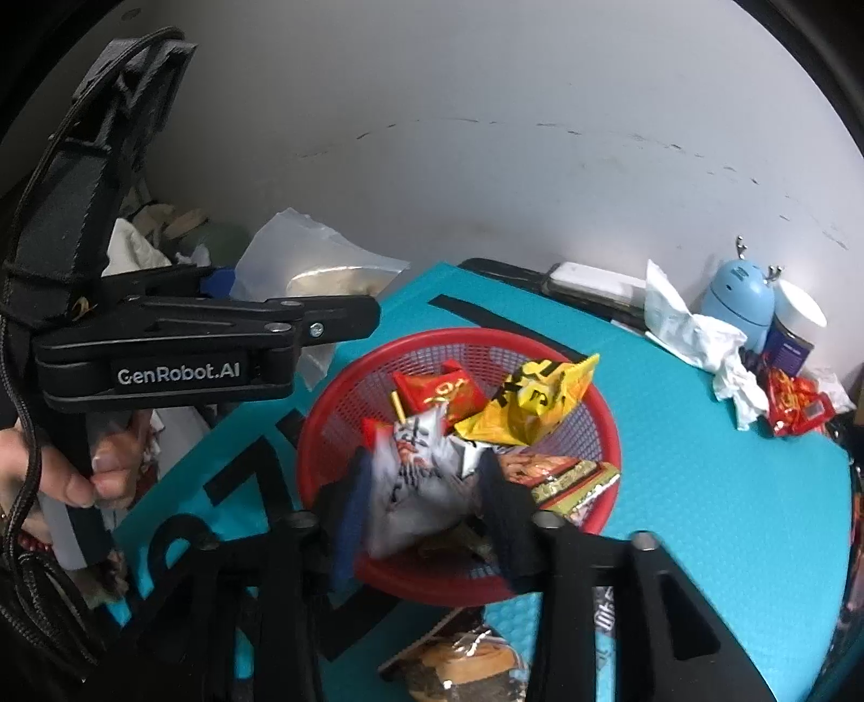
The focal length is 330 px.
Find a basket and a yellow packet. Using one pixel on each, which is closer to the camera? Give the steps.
Basket: at (308, 449), depth ~ 17.6 cm
Yellow packet: at (540, 400), depth ~ 15.0 cm
Compare the depths: 15.0 < 17.6
Closer: yellow packet
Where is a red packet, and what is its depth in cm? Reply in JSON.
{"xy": [443, 395], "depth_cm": 19.9}
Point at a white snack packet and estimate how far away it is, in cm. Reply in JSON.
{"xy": [416, 470], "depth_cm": 15.6}
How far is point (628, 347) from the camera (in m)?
0.28
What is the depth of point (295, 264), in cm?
13.1
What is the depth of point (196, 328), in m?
0.07
